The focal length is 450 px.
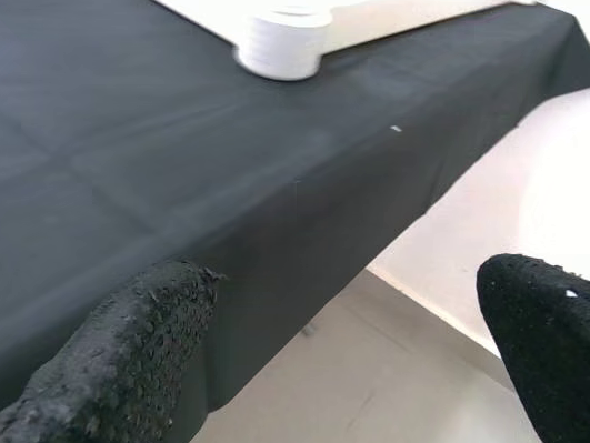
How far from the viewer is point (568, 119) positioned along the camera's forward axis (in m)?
0.657

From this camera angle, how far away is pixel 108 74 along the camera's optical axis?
0.245 m

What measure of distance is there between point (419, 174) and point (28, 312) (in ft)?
0.809

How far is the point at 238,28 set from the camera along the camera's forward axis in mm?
298

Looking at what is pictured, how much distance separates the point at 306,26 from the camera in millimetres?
259

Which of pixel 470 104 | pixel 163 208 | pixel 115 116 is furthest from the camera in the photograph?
pixel 470 104

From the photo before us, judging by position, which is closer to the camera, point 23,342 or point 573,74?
point 23,342

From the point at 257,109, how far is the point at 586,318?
0.202 meters

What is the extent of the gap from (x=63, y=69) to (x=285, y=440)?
0.722 metres

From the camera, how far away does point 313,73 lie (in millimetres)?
289

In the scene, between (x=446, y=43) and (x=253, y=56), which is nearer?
(x=253, y=56)

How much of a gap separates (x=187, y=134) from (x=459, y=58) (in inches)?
10.34

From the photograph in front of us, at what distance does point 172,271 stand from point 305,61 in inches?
8.41

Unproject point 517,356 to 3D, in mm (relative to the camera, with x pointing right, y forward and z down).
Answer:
(42, 84, 26)

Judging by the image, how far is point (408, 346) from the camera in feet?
3.101

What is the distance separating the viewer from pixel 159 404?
0.072 metres

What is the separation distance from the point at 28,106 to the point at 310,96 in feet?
0.471

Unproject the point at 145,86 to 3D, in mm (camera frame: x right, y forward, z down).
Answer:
(-78, 242, -71)

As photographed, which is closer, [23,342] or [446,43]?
[23,342]

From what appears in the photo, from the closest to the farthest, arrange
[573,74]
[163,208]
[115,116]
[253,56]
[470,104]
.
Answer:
1. [163,208]
2. [115,116]
3. [253,56]
4. [470,104]
5. [573,74]

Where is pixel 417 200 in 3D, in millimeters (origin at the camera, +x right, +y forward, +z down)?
(89, 327, -15)

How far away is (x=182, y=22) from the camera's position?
0.316 metres

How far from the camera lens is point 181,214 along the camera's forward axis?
0.175 meters
